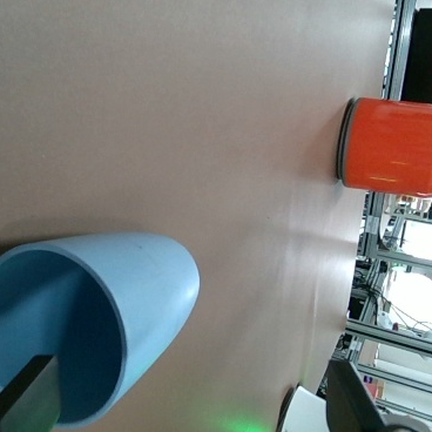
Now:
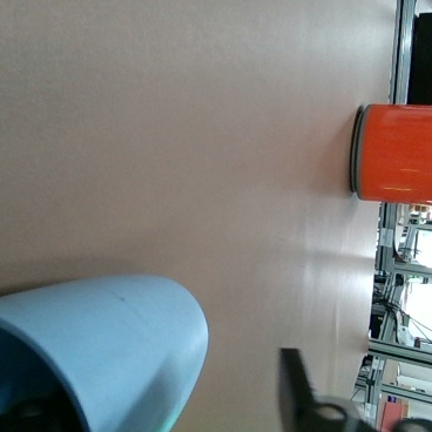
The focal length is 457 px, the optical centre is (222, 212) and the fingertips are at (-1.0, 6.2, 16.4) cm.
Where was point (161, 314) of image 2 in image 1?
[167, 260]
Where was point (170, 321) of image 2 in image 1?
[174, 266]
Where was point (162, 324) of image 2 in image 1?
[168, 267]
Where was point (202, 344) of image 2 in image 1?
[195, 291]
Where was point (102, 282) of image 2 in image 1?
[124, 235]
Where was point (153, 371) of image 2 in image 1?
[163, 299]
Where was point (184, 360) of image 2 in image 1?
[182, 296]
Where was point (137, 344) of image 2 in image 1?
[152, 278]
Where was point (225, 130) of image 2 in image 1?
[223, 118]
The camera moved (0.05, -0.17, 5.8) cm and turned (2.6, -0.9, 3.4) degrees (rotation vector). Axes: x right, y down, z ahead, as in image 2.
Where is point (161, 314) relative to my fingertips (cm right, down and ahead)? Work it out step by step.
Match in image 1: (167, 260)
Lens distortion: small
With the camera's turn undone = (167, 260) rotated by (-2.6, 0.9, -3.4) degrees = (178, 284)
Parallax in y = 284 - 314 = -30 px
Pixels from centre = 284 - 212 = 72 px
Depth = (focal length * move down - pixels from centre * move ahead) / parallax = (457 * (-0.17) - 72 * 5.8) / (-30) = (-77.69 - 417.6) / (-30) = -495.29 / (-30) = 16.5 cm
Right of the camera = (x - centre x) * depth / focal length = (161 - 222) * 16.5 / 457 = -2.2 cm
Down from the camera = (y - centre y) * depth / focal length = (314 - 212) * 16.5 / 457 = 3.7 cm
From the fingertips = (right, down, depth) - fingertips = (-2.2, 3.7, 16.5) - (-1.0, 6.2, 16.4) = (-1.2, -2.5, 0.1) cm
Would closing now pinch that exact spot? no
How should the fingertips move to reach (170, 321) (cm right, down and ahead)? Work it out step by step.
Match in image 1: (174, 266)
Lens distortion: small
With the camera's turn undone = (174, 266) rotated by (-2.6, 0.9, -3.4) degrees = (185, 290)
Parallax in y = 290 - 321 = -31 px
Pixels from centre = 290 - 212 = 78 px
Depth = (focal length * move down - pixels from centre * move ahead) / parallax = (457 * (-0.17) - 78 * 5.8) / (-31) = (-77.69 - 452.4) / (-31) = -530.09 / (-31) = 17.1 cm
Right of the camera = (x - centre x) * depth / focal length = (170 - 222) * 17.1 / 457 = -1.9 cm
Down from the camera = (y - centre y) * depth / focal length = (321 - 212) * 17.1 / 457 = 4.1 cm
From the fingertips = (right, down, depth) - fingertips = (-1.9, 4.1, 17.1) - (-1.0, 6.2, 16.4) = (-0.9, -2.1, 0.7) cm
Would closing now pinch that exact spot? no
